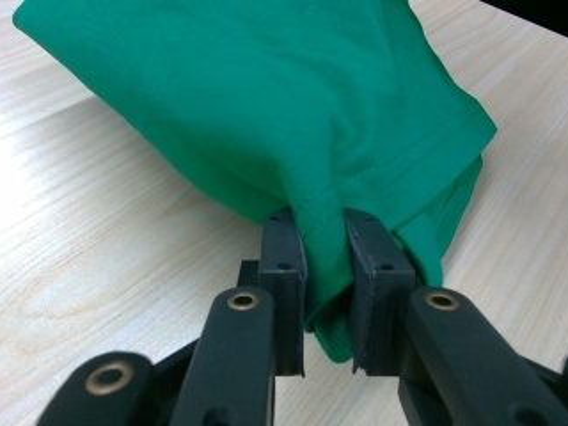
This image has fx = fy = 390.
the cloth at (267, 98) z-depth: 5 inches
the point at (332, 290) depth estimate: 4 inches
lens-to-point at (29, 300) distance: 6 inches
